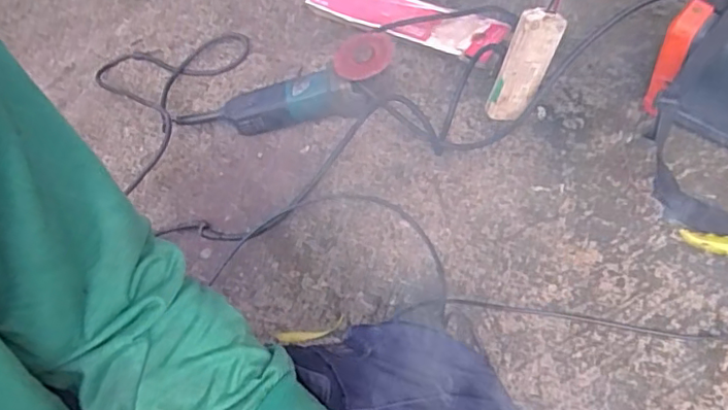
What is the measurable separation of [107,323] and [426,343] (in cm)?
24.3

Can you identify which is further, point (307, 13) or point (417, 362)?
point (307, 13)

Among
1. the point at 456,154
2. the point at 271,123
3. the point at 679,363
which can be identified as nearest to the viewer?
the point at 679,363

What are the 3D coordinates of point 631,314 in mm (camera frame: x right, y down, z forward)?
(295, 121, 672)

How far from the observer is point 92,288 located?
1.101 feet

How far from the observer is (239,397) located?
1.138 feet

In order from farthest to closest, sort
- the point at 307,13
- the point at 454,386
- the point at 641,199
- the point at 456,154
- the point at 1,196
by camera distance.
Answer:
the point at 307,13, the point at 456,154, the point at 641,199, the point at 454,386, the point at 1,196

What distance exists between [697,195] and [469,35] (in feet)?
1.213

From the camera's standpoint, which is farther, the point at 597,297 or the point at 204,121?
the point at 204,121

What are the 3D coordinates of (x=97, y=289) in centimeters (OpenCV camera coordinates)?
(-15.5, 4.9, 33.7)

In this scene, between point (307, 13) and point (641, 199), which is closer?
point (641, 199)

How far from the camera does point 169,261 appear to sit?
37.8cm

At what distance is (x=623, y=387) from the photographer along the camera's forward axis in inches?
25.23

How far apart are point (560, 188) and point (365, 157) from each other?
0.265 metres

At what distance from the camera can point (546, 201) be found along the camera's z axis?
75.4 centimetres

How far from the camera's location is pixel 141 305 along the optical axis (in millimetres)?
345

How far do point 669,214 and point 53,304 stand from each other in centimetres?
67.0

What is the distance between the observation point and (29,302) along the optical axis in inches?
11.80

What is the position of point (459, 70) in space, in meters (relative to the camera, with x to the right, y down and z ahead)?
(0.140, -0.199, 0.890)

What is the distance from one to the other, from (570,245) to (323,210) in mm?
322

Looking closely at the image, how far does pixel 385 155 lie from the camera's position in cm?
84.4

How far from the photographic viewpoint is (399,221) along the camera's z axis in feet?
2.589

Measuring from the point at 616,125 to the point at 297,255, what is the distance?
45.2 cm
